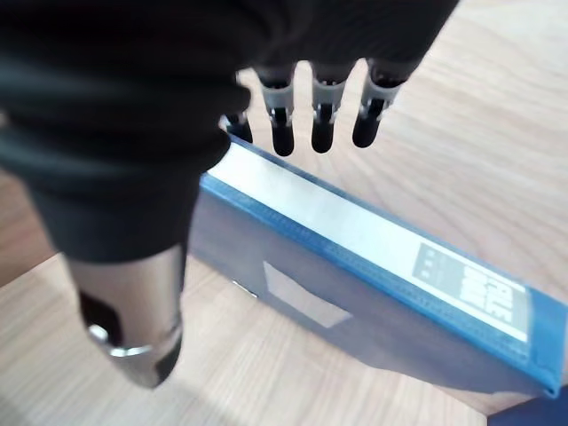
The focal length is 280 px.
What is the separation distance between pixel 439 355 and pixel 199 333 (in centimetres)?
22.8

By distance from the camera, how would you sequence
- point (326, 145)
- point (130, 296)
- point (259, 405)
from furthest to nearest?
point (259, 405) → point (326, 145) → point (130, 296)

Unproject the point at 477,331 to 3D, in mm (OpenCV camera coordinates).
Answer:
(88, 44, 120)

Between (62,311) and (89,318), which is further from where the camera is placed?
(62,311)

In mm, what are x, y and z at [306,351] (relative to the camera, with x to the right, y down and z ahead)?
(38, 133, 299)

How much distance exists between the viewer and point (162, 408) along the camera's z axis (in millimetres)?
257

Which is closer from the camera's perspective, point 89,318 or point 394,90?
point 89,318

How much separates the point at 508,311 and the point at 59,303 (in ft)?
1.288

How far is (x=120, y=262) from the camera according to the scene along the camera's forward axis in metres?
0.062

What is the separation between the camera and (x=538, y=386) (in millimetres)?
113

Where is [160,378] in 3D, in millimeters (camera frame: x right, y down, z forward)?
(-38, 52, 97)

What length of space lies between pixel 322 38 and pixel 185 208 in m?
0.055

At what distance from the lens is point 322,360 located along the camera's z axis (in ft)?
0.970

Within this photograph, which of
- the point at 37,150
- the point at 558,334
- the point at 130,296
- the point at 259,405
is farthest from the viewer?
the point at 259,405

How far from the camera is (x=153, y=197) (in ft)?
0.186

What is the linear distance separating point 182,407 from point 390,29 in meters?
0.307

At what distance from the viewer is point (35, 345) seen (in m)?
0.283

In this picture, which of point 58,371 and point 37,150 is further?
point 58,371

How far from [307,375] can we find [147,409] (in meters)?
0.153

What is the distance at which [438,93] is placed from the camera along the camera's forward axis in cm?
29.4

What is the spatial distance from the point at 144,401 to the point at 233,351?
0.296 ft

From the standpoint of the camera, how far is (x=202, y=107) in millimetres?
55

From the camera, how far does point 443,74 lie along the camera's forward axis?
290mm
